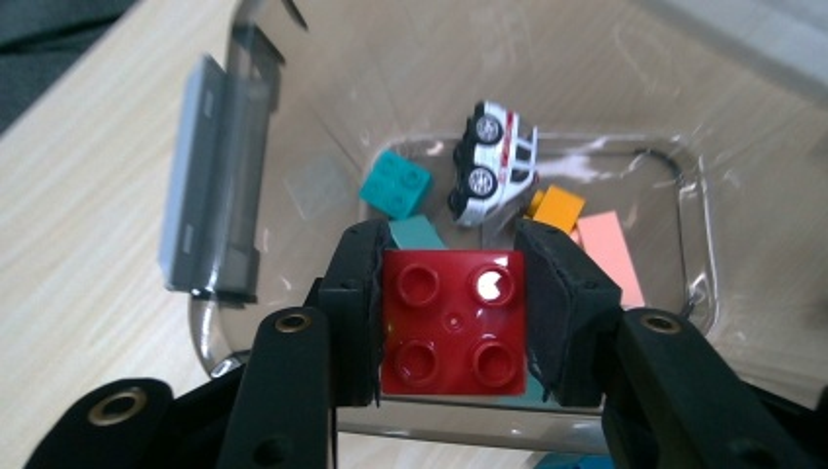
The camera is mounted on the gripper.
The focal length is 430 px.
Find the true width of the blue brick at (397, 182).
1.2 inches.
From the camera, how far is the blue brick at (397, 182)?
9.0 inches.
